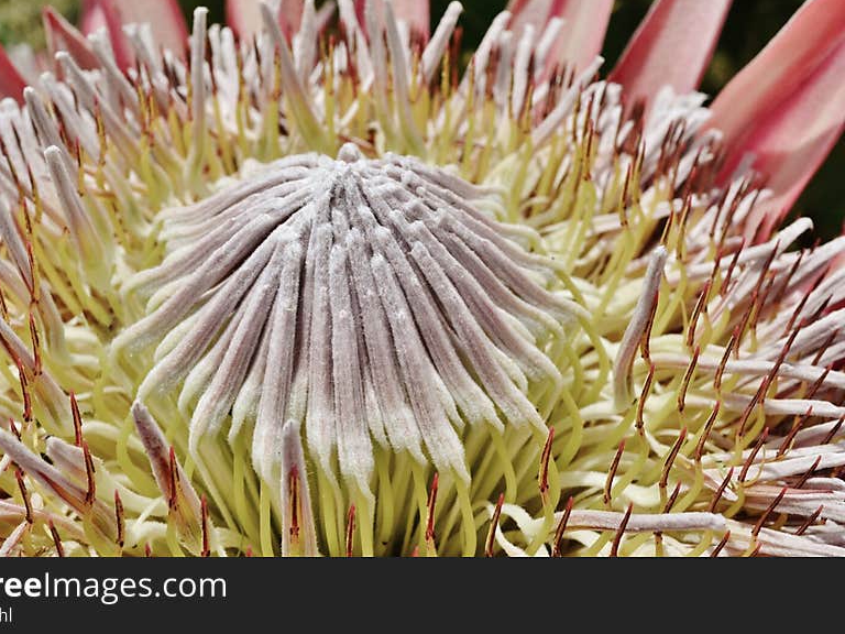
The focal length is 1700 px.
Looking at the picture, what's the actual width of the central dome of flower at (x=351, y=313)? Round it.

6 centimeters

